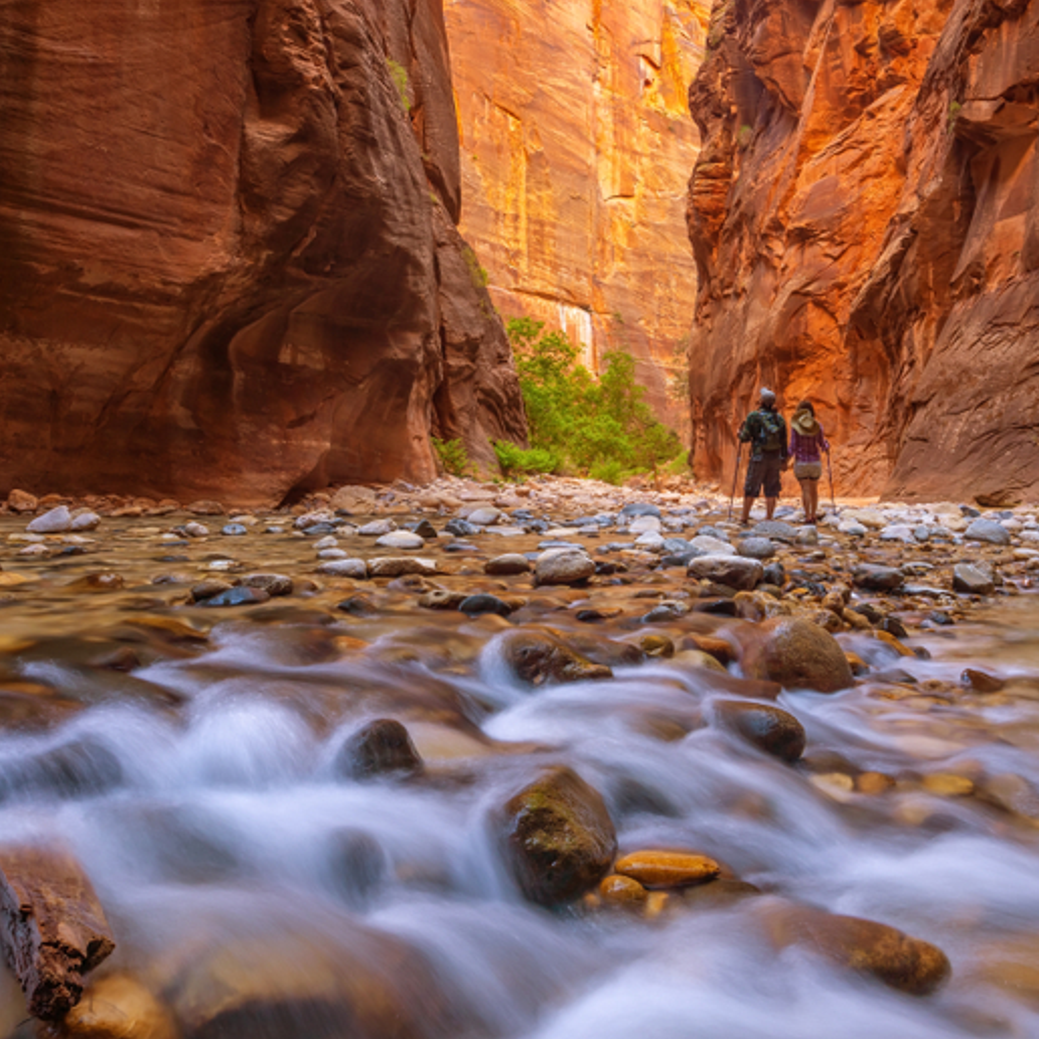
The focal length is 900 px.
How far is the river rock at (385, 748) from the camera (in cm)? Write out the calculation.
Edge pixels: (336, 761), (422, 761)
Real span ~ 18.7 cm
Span in the image = 422 - 336 = 86 px
Distance = focal length * real span / span in the image = 900 * 18.7 / 86 = 195.7 cm
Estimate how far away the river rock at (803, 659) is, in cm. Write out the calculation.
Edge pixels: (744, 648), (852, 680)
Real span ~ 37.0 cm
Span in the image = sqrt((852 - 744)**2 + (680 - 648)**2) = 113 px
Distance = focal length * real span / span in the image = 900 * 37.0 / 113 = 294.7 cm
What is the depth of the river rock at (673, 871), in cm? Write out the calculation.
Edge pixels: (613, 868), (720, 868)
Real span ~ 20.3 cm
Span in the image = 720 - 613 = 107 px
Distance = focal length * real span / span in the image = 900 * 20.3 / 107 = 170.7 cm
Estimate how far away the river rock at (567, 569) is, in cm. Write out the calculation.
Edge pixels: (532, 569), (595, 567)
Real span ~ 30.2 cm
Span in the image = sqrt((595 - 532)**2 + (569 - 567)**2) = 63 px
Distance = focal length * real span / span in the image = 900 * 30.2 / 63 = 431.4 cm
